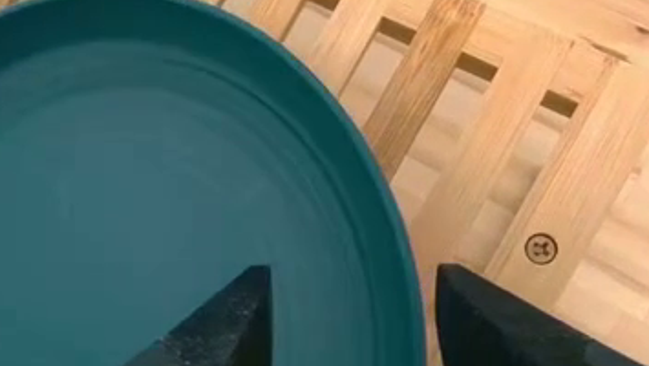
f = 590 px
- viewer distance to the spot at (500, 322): 3.2 in.
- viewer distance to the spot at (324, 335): 6.1 in.
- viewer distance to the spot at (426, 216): 6.9 in.
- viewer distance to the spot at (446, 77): 7.1 in.
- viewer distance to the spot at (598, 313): 12.1 in.
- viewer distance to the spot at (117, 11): 6.6 in.
